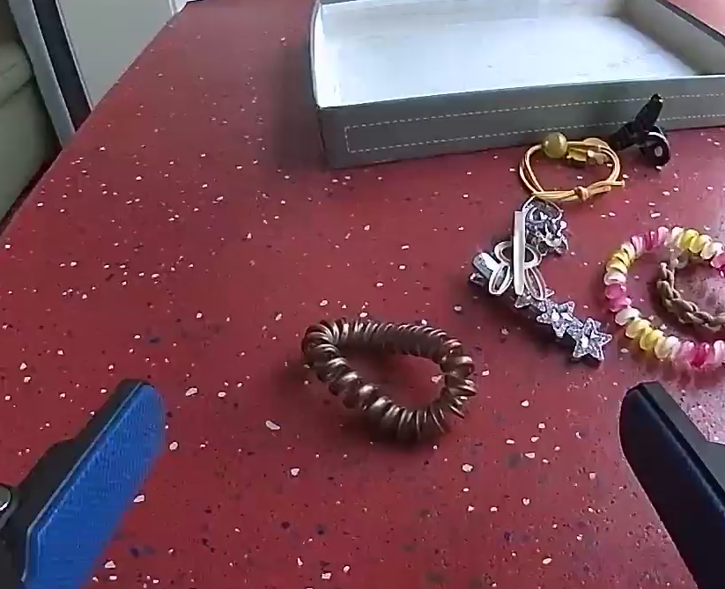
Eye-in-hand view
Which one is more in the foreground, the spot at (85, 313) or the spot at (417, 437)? Between the spot at (85, 313) and the spot at (417, 437), the lens is nearest to the spot at (417, 437).
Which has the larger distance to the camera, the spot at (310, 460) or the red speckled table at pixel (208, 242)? Between the red speckled table at pixel (208, 242) and the spot at (310, 460), the one that lies farther from the camera is the red speckled table at pixel (208, 242).
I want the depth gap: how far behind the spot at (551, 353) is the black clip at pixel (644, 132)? The black clip at pixel (644, 132) is more remote from the camera than the spot at (551, 353) by 6.0 centimeters.
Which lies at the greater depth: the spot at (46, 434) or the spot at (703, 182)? Of the spot at (46, 434) and the spot at (703, 182), the camera is farther from the spot at (703, 182).
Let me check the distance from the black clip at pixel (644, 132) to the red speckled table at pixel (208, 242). The red speckled table at pixel (208, 242) lies at a distance from the black clip at pixel (644, 132) of about 22.9 centimeters.
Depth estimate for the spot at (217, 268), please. The distance from the camera to the spot at (217, 268) is 24.1 centimeters.
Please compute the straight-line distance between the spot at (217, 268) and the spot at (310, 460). The distance of the spot at (217, 268) from the spot at (310, 460) is about 10.7 centimeters.
